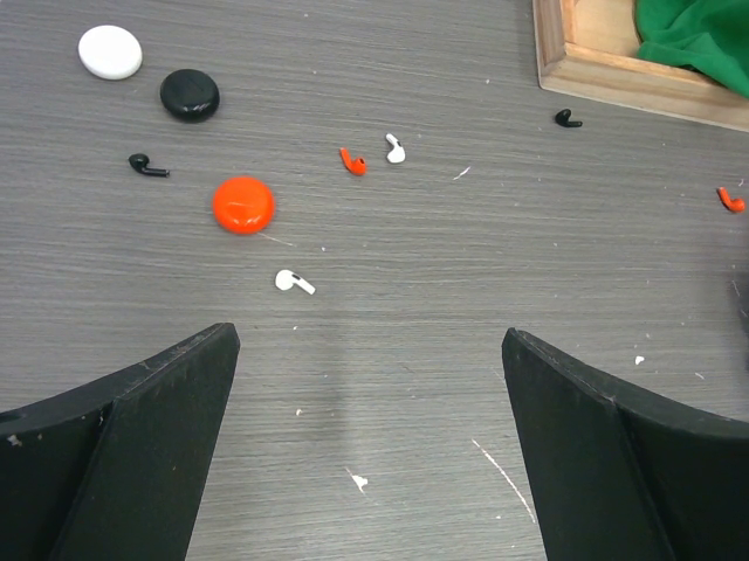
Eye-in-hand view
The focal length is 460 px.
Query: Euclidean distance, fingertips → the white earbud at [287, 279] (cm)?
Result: Approximately 23.1 centimeters.
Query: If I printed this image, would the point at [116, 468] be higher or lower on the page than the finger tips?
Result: Lower.
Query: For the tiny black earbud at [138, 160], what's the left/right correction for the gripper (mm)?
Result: Left 192 millimeters.
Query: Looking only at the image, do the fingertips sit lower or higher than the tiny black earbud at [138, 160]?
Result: Lower.
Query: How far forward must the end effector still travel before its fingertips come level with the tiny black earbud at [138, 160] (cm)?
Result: Approximately 23.1 centimeters.
